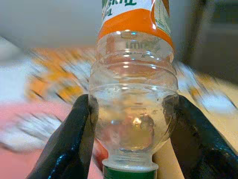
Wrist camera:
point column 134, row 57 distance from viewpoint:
79 mm
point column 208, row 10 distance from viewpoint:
891 mm
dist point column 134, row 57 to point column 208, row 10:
1063 mm
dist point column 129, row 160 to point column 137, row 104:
30 mm
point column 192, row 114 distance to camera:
74 mm
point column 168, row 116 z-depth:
81 mm
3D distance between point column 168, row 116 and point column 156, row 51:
35 mm
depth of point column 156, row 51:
82 mm
